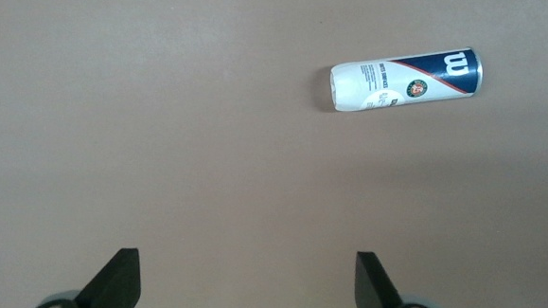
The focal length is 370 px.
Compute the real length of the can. 21.9 cm.
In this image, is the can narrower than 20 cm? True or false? True.
